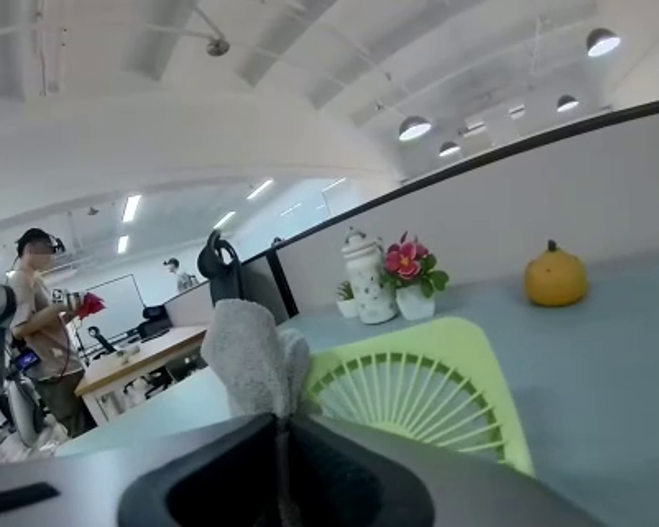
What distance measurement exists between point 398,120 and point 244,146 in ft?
11.825

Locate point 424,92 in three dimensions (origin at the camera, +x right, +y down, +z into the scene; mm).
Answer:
(1887, -3244, 4268)

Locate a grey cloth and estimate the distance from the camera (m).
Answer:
[250, 352], 0.110 m

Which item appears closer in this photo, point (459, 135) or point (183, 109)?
point (183, 109)

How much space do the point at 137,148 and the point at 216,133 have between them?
997mm

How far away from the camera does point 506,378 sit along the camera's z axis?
21.6 cm

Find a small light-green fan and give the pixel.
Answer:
(419, 388)

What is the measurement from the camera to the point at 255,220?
18.129 ft

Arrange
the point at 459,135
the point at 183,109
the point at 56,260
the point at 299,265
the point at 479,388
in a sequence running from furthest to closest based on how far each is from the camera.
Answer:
the point at 459,135 → the point at 56,260 → the point at 183,109 → the point at 299,265 → the point at 479,388

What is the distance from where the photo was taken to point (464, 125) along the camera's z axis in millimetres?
4835

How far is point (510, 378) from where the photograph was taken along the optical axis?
21.4 centimetres

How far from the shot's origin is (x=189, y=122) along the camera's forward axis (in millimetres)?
2469

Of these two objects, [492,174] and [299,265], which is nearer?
[492,174]

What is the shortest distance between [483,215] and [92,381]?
1511 millimetres

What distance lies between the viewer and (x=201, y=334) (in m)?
1.179

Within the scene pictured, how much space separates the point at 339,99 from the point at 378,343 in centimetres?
485.6

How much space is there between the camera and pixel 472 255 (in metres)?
0.517

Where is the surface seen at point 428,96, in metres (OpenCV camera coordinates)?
(2.001, -3.272, 4.399)

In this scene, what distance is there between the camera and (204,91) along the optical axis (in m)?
2.656
